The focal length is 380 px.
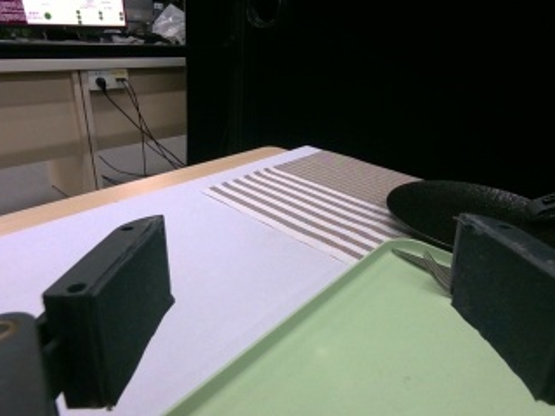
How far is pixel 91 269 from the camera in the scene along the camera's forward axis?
0.245 feet

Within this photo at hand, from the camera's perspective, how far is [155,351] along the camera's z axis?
267 millimetres

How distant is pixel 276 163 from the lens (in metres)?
0.647

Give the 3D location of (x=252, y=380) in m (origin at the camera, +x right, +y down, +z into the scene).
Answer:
(-0.016, 0.113, 0.246)

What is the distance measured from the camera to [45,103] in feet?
4.778

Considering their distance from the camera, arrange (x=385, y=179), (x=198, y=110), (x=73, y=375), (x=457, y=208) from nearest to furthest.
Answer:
(x=73, y=375) → (x=457, y=208) → (x=385, y=179) → (x=198, y=110)

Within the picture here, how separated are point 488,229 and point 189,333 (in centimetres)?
24.5

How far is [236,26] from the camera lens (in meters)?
1.105

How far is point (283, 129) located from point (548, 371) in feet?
3.527

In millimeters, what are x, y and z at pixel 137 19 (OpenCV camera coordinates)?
(-715, -964, 1924)

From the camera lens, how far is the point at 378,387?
0.807 ft

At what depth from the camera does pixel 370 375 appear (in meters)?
0.254

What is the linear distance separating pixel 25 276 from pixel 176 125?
1.668m

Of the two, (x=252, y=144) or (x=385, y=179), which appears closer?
(x=385, y=179)

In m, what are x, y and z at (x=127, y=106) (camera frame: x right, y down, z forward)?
(-0.677, -0.458, 1.701)

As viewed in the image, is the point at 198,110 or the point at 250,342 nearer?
the point at 250,342

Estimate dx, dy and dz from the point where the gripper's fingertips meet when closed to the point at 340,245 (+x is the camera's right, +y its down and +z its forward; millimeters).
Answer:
(59, 33, 301)

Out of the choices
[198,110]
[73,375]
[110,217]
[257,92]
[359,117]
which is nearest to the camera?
[73,375]

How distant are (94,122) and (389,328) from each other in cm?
166.1

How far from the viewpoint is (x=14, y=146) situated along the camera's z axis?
140.9 cm

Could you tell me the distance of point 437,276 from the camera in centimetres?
36.0

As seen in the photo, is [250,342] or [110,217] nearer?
[250,342]

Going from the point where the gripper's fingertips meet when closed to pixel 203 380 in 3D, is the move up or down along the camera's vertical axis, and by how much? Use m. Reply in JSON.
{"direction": "down", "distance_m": 0.098}

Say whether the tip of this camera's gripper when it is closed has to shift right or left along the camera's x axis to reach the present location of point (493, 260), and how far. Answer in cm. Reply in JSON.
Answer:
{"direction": "right", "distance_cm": 3.8}

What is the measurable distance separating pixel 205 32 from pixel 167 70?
624 mm

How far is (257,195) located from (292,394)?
322 mm

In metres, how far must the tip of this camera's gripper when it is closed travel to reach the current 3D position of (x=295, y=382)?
0.170
